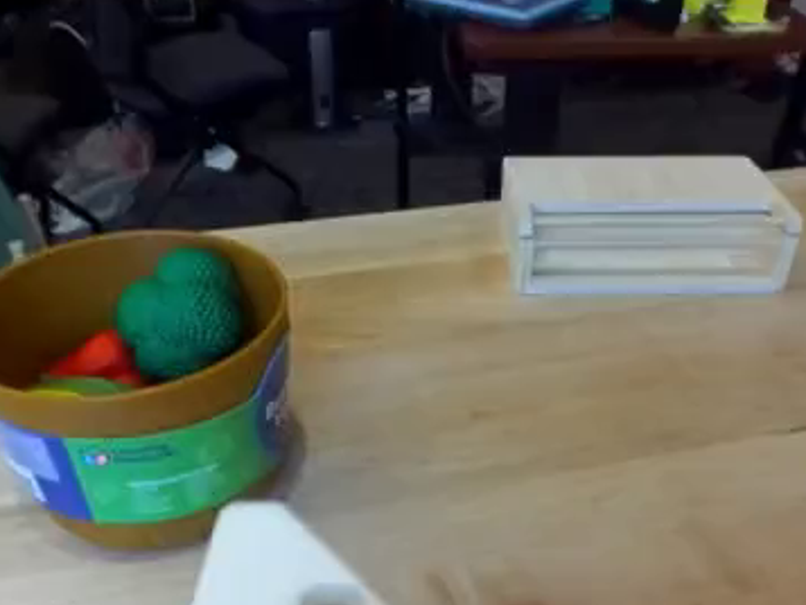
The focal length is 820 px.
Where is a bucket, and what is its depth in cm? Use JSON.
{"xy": [138, 459], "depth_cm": 32.8}
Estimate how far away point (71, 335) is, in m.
0.41
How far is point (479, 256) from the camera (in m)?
0.60
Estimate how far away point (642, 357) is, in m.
0.50
